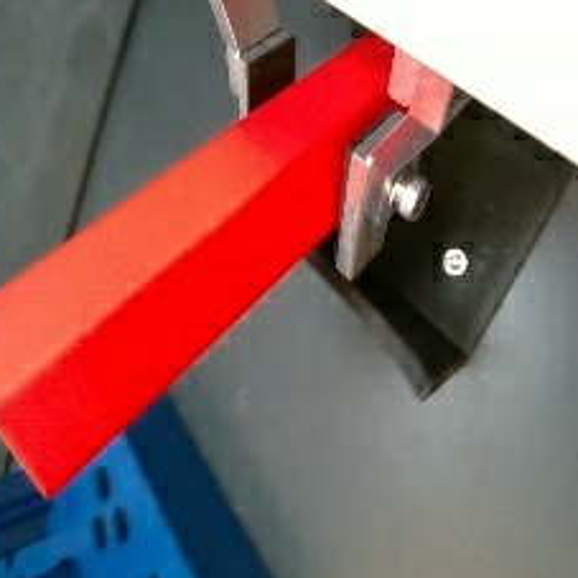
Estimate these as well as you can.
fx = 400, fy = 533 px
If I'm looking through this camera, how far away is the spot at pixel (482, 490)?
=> 19.0cm
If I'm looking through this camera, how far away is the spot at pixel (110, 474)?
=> 26.7cm
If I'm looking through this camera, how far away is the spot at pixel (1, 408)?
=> 8.1cm
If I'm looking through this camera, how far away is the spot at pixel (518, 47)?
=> 6.2cm
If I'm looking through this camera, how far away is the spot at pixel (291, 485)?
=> 24.8cm
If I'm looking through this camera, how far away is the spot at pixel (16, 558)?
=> 34.4cm
